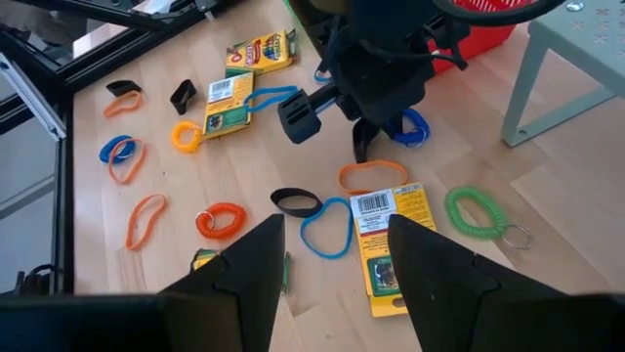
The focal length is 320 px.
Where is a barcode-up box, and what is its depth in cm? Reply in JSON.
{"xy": [402, 200], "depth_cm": 30.2}
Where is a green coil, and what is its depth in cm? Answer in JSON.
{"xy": [491, 233], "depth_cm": 27.4}
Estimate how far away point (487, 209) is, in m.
0.285
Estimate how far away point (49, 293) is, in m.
0.374
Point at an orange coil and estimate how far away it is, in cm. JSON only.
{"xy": [225, 233], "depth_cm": 34.6}
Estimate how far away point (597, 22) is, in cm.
19.1
